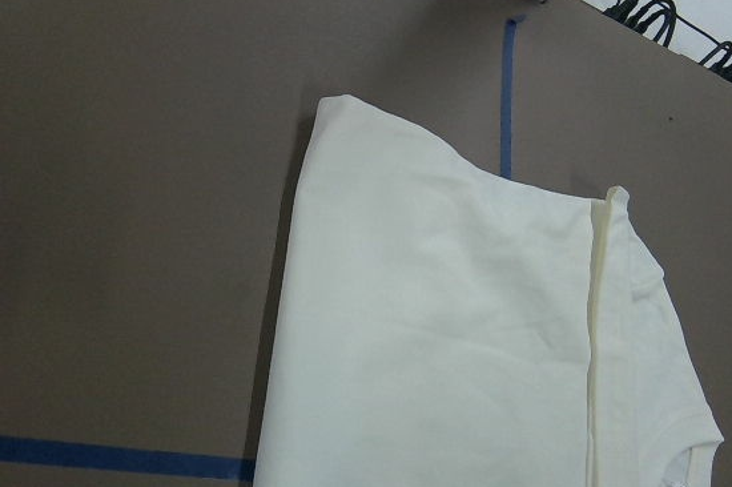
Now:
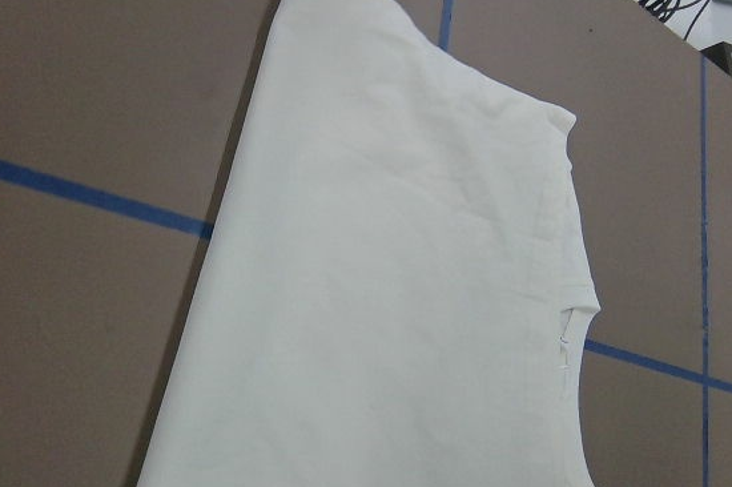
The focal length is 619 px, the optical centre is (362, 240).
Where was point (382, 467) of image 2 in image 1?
out of view
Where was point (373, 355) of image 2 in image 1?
out of view
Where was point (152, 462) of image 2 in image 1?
out of view
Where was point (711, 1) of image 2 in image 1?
out of view
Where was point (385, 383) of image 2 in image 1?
out of view
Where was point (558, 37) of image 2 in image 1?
[633, 139]
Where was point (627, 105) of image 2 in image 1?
[722, 201]
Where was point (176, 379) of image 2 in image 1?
out of view
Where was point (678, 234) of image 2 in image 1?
out of view
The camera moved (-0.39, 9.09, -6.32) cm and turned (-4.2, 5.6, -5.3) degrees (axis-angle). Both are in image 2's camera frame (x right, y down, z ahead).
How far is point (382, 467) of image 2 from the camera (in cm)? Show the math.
Same point in image 1: out of view, so can't triangulate
Estimated depth ≈ 40.4 cm
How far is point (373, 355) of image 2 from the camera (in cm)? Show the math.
Same point in image 1: out of view, so can't triangulate
Estimated depth ≈ 41.2 cm
